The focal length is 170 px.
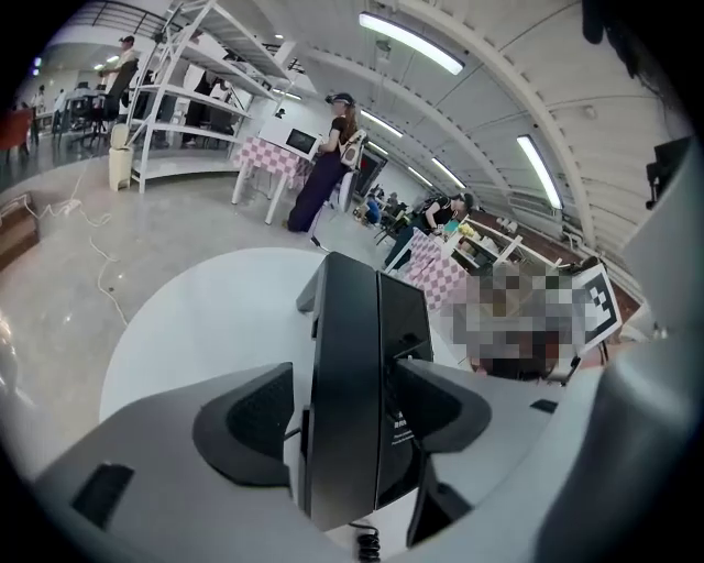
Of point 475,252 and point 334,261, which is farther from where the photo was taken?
point 475,252

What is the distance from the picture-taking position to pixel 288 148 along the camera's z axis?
1199 millimetres

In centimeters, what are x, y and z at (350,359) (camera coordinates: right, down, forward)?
(0.3, 4.6, 9.6)

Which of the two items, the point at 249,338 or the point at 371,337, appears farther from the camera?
the point at 249,338

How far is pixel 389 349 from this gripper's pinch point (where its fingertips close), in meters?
0.026

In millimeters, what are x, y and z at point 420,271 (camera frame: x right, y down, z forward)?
(636, -108, 1336)

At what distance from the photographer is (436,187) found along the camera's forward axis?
4734mm

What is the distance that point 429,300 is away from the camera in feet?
4.925

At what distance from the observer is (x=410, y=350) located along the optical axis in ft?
0.416

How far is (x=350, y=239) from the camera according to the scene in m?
2.695

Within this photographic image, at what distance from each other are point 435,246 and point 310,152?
137.3 cm

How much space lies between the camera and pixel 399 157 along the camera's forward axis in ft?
15.043

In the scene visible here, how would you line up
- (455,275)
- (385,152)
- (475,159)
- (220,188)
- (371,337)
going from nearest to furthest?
(371,337)
(455,275)
(220,188)
(475,159)
(385,152)

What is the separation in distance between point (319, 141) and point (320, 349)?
1.665 meters

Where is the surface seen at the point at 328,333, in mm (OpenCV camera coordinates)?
(-11, 30, 97)

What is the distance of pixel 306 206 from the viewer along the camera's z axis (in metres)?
1.550

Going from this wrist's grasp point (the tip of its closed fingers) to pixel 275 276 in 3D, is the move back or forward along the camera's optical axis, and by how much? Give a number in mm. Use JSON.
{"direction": "forward", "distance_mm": 114}

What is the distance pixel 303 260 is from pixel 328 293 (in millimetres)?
198

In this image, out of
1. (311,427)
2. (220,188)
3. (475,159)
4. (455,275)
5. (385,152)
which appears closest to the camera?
(311,427)

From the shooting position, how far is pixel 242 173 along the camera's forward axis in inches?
52.58

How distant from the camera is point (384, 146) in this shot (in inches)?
179.12

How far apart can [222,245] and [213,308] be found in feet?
4.174

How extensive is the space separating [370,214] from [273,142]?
10.324ft

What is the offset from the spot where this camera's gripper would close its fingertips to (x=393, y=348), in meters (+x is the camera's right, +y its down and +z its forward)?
(0.028, -0.005, 0.008)

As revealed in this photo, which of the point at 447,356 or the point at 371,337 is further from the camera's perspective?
the point at 447,356

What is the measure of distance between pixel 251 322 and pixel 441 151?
5.338 metres

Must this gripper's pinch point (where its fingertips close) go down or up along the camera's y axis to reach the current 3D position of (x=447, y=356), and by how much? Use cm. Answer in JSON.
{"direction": "down", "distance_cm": 10.1}
